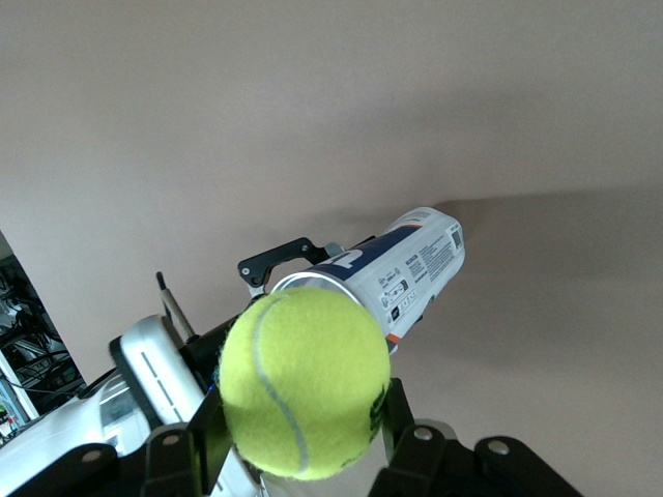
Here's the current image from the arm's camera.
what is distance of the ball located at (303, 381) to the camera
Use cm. 11.1
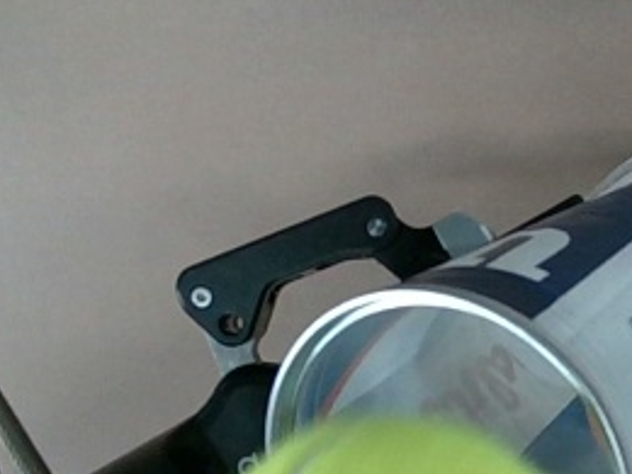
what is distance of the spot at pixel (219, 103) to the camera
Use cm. 44.1
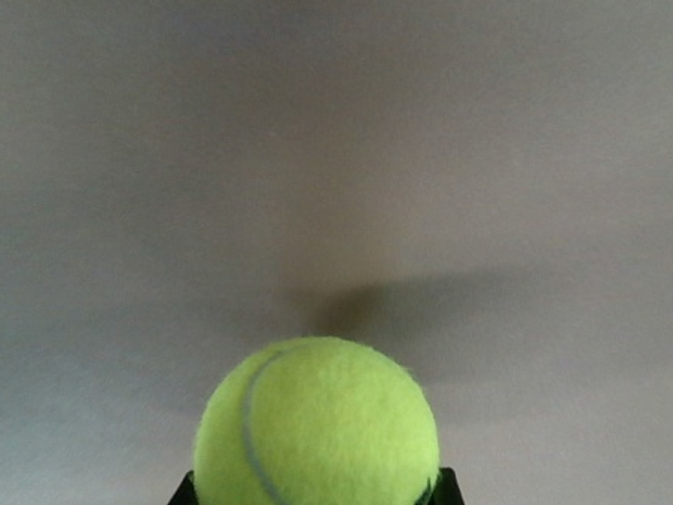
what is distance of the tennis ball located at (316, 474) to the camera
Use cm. 10.8
